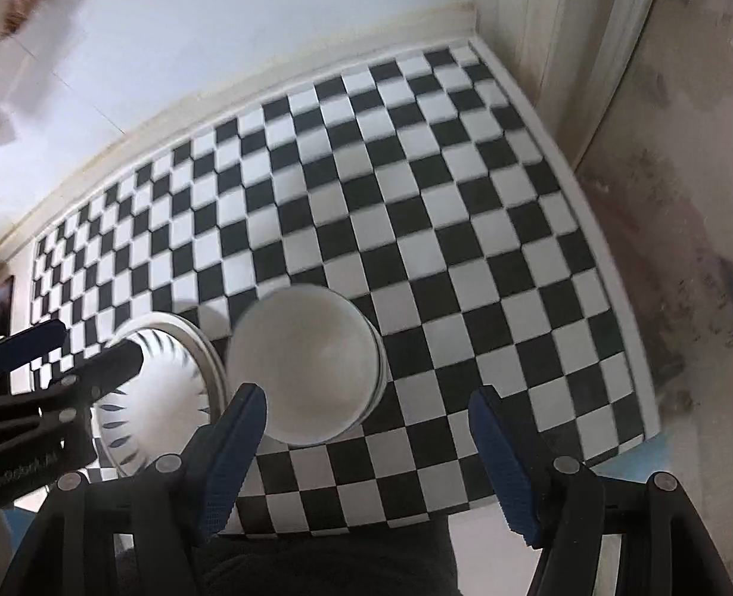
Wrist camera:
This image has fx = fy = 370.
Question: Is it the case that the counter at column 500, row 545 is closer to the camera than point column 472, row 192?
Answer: no

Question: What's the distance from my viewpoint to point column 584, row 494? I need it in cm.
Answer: Depth: 6.3 cm.

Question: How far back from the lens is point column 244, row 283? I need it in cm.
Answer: 37.5 cm or so.

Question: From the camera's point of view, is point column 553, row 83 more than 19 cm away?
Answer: yes

